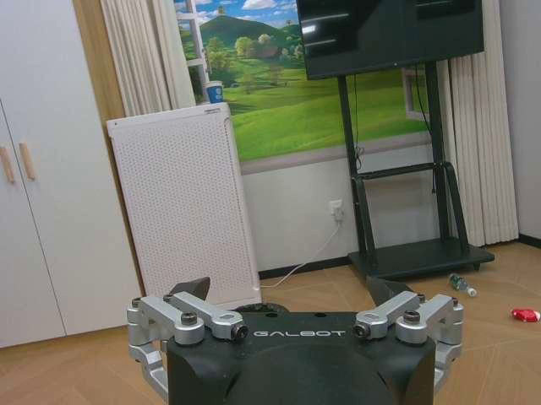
point (371, 124) vs point (35, 52), which is further away
Answer in JSON.
=> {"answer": "point (371, 124)"}
what's the real distance point (371, 124) to point (521, 205)
Answer in feet. A rough figure will do. Answer in JSON.
=> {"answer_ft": 3}
Can you tell if point (191, 58) is more than 12 ft away from the camera? Answer in JSON.
=> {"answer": false}
Measure how far point (450, 88) and point (191, 58) are from each other. Answer in feet. A rough figure will do. Answer in JSON.
=> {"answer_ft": 5}
Given point (450, 88) and point (240, 265), return the one farther from the camera. Answer in JSON.
=> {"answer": "point (450, 88)"}
In this picture, how far from the camera is point (341, 121)? Answer in feet. A rough figure will do. Answer in JSON.
=> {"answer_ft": 7}
Looking at this photo, what's the depth of point (521, 205)? Answer in feet. A rough figure will do. Answer in JSON.
=> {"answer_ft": 7}
